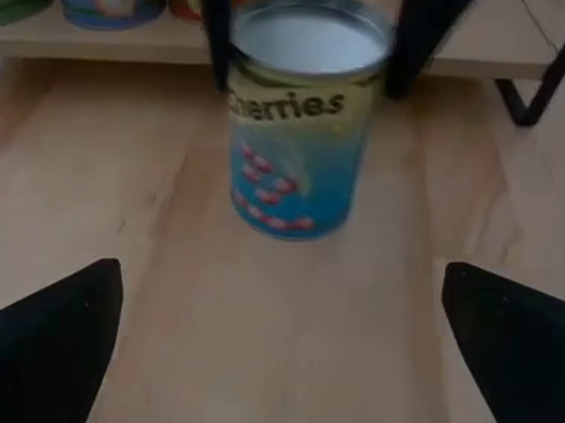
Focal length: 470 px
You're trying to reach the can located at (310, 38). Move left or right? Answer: right
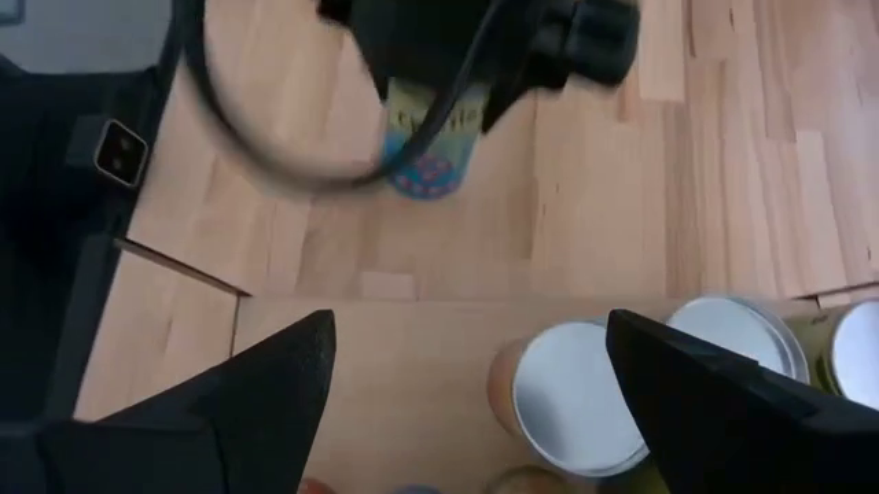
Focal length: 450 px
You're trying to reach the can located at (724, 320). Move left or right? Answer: right
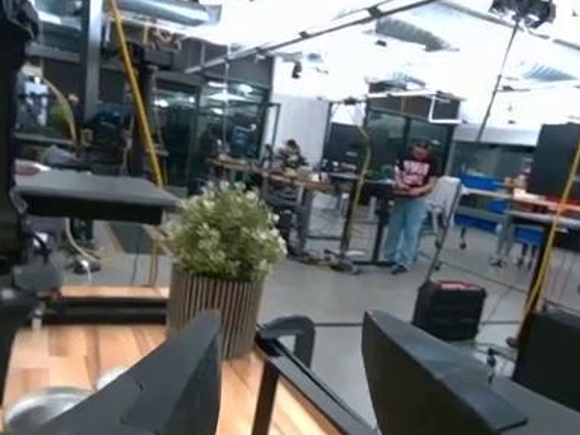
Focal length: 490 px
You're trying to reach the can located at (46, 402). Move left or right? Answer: left
